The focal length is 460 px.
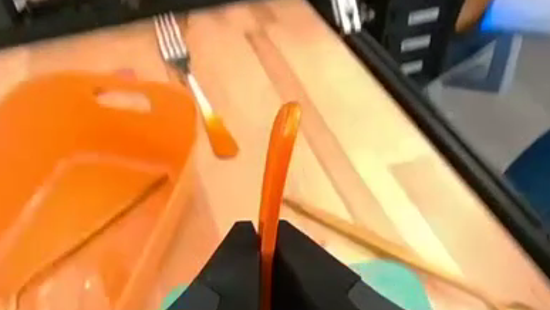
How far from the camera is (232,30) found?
1.692 feet

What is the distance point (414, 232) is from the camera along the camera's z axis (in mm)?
329

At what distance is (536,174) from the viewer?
539mm

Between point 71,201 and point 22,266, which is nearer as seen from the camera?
point 22,266

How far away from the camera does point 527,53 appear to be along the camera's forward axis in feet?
5.106

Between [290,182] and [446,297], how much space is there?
13.0 cm

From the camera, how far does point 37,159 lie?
1.088 feet

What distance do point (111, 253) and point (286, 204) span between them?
0.427ft

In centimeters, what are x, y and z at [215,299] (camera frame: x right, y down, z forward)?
(-0.9, 2.1, 6.6)

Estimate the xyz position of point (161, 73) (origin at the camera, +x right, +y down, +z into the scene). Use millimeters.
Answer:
(-116, -83, 457)

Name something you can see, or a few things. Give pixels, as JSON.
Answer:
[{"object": "orange-handled utensil", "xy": [272, 206]}]

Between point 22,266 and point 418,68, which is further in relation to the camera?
point 418,68

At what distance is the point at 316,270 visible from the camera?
79mm

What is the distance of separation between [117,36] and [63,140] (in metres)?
0.201

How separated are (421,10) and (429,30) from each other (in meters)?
0.041

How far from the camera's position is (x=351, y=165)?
1.222ft

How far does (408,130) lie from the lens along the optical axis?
40.4 cm

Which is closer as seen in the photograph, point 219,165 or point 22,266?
point 22,266
